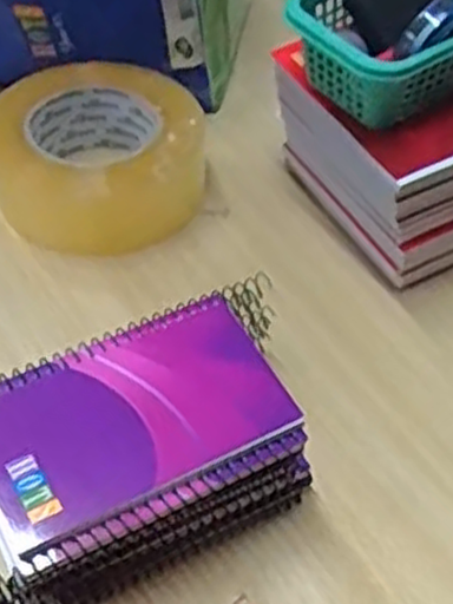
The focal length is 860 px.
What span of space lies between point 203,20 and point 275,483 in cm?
33.1

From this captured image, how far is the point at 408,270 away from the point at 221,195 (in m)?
0.140

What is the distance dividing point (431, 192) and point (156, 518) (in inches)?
9.33

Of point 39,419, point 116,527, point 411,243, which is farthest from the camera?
point 411,243

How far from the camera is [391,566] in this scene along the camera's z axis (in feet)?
1.348

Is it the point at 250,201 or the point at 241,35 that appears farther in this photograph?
the point at 241,35

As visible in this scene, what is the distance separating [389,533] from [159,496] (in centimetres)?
13.3

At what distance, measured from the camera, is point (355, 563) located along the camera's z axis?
1.350 ft

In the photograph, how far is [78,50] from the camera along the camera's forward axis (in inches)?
23.28

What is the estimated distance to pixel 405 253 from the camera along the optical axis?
0.496 metres

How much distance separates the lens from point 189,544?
406 millimetres

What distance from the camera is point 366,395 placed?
1.566ft

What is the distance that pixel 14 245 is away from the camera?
55.5cm

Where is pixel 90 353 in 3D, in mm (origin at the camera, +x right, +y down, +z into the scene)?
(-61, 23, 395)

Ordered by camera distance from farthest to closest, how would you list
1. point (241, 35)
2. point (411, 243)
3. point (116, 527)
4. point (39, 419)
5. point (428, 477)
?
point (241, 35) > point (411, 243) > point (428, 477) > point (39, 419) > point (116, 527)

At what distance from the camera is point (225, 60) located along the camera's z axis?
0.646 meters

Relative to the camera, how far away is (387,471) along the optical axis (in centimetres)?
44.6

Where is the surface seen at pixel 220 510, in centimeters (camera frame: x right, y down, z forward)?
(-0.3, 9.6, 39.5)

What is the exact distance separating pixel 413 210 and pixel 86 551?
0.837ft

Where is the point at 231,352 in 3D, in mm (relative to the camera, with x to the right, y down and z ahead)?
(3, 23, 397)

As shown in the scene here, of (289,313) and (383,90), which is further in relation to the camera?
(289,313)

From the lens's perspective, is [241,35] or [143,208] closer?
[143,208]

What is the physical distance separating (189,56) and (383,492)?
0.329 metres
